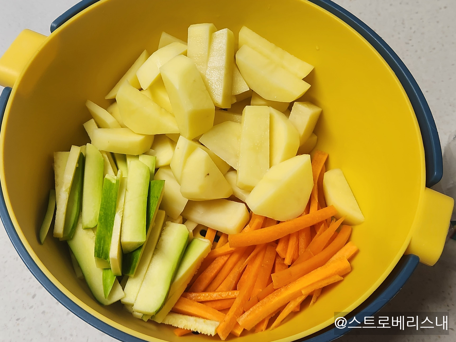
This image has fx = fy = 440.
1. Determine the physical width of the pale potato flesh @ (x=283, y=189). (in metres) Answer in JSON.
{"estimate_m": 0.034}
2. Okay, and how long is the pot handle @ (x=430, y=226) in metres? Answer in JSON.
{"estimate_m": 0.041}
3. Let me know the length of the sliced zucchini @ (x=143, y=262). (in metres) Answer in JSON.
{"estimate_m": 0.061}
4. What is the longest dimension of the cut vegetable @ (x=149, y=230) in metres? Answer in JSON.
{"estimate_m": 0.061}
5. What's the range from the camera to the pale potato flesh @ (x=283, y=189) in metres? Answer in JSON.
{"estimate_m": 0.275}
